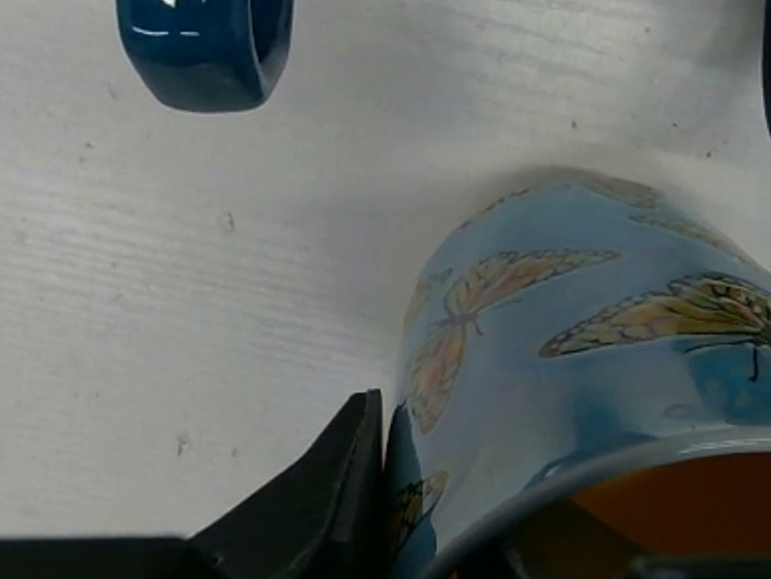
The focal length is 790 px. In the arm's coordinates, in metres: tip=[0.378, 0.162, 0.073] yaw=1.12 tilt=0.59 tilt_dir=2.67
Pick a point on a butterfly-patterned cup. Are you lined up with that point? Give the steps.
Butterfly-patterned cup: pixel (517, 419)
Going straight down, the gripper lands at: (413, 342)
Error right in the image ≈ 0.014 m
Error up in the image ≈ 0.018 m (measured parallel to the ground, though from here the point appears below the landing spot)
Image right, in the arm's axes = (cos(yaw), sin(yaw)) = (cos(1.12), sin(1.12)) = (0.436, 0.900)
Image up, in the arm's axes = (-sin(yaw), cos(yaw)) = (-0.900, 0.436)
Move = error right × image right + error up × image up = 0.014 × (0.436, 0.900) + 0.018 × (-0.900, 0.436) = (-0.010, 0.020) m
Goal = tip + move = (0.378, 0.162) + (-0.010, 0.020) = (0.368, 0.182) m
Length of the move = √((-0.010)² + 0.020²) = 0.022 m
Lined up (within 0.02 m)? 0.022 ≥ 0.02, so no
